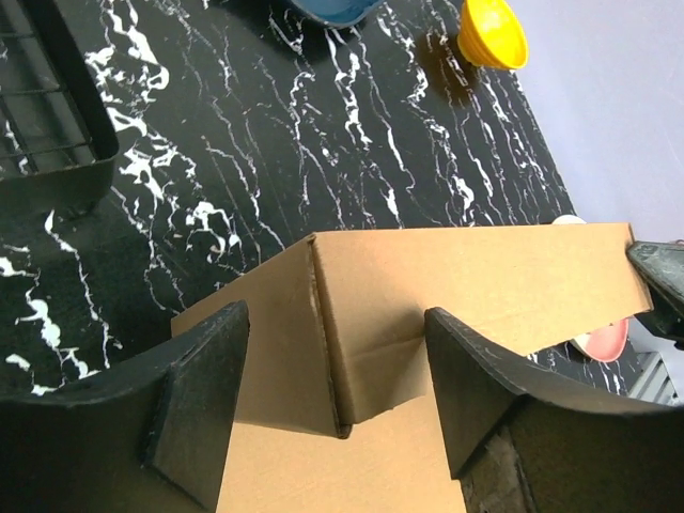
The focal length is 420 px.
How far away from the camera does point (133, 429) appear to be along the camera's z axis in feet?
0.213

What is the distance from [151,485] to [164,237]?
0.764 ft

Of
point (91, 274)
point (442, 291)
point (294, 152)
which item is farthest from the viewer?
point (294, 152)

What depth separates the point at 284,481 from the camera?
28.5 centimetres

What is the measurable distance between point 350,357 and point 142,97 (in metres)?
0.270

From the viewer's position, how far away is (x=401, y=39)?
0.504m

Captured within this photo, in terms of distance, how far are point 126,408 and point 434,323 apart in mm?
90

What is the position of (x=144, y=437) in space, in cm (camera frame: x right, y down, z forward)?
(-3.3, 3.0, 7.0)

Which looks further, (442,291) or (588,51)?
(588,51)

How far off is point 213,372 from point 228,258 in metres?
0.208

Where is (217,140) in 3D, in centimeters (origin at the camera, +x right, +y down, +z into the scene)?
(-9.8, -9.4, 32.4)

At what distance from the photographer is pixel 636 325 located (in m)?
0.672

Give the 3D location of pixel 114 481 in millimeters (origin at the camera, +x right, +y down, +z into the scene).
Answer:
(-34, 32, 61)

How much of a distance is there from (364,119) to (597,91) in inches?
17.31

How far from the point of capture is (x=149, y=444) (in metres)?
0.071

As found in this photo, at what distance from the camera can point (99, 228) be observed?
26.0 cm

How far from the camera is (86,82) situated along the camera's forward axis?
21.5cm

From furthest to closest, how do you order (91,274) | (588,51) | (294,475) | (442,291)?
1. (588,51)
2. (294,475)
3. (91,274)
4. (442,291)

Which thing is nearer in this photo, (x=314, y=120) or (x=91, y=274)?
(x=91, y=274)

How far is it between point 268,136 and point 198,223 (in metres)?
0.105

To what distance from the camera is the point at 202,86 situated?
0.329 meters

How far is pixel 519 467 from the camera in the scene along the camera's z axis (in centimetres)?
7.3

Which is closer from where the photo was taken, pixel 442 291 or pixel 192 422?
pixel 192 422
